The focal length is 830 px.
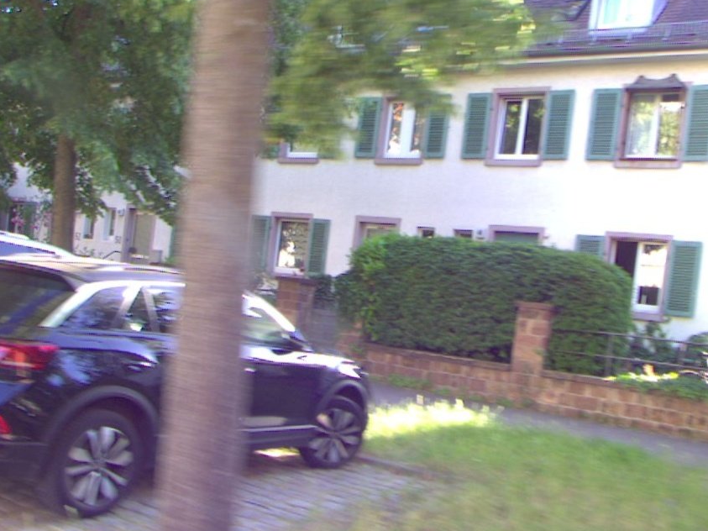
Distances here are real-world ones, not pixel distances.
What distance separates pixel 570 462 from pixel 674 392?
396cm

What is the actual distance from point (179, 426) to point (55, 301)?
1150mm

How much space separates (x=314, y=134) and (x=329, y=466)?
12.5 feet

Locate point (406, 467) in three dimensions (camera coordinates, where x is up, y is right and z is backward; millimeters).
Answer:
(-1775, 488, -7431)

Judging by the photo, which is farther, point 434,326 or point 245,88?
point 434,326

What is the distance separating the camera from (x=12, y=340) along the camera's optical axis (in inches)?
197

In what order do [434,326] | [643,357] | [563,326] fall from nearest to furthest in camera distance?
1. [563,326]
2. [434,326]
3. [643,357]

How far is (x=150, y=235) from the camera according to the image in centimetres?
2371

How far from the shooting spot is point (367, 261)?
14.4 m

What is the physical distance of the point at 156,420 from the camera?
5484 mm

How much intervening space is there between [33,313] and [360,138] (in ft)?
7.60

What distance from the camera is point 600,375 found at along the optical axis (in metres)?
12.5

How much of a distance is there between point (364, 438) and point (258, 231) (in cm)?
477

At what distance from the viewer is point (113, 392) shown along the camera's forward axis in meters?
5.29

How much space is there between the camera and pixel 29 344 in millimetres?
4924

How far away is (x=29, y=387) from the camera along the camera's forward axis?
4.85 metres

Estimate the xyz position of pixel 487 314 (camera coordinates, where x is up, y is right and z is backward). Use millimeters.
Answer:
(-739, 2094, -12819)

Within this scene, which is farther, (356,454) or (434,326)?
(434,326)

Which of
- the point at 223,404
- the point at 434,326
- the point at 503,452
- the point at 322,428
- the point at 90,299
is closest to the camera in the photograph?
the point at 223,404

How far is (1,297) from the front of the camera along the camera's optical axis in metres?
5.33

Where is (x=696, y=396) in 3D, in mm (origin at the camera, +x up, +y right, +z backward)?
(-1679, 4602, -10703)

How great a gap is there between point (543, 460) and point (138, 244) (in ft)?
60.4

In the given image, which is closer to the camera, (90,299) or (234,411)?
(234,411)
